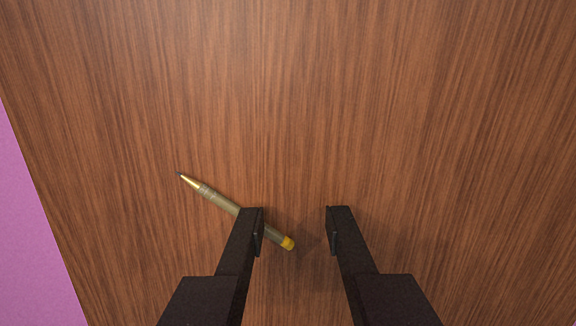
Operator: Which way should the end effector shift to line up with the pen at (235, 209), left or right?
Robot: left
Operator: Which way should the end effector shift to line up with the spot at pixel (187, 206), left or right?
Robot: left
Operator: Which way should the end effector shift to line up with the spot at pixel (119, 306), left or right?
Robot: left
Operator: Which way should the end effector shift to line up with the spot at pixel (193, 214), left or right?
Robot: left
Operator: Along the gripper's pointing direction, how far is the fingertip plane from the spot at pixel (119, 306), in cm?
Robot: around 0.9 centimeters
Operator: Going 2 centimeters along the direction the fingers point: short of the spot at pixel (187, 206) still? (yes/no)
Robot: no
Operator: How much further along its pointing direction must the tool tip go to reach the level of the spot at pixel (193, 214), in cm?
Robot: around 0.8 centimeters
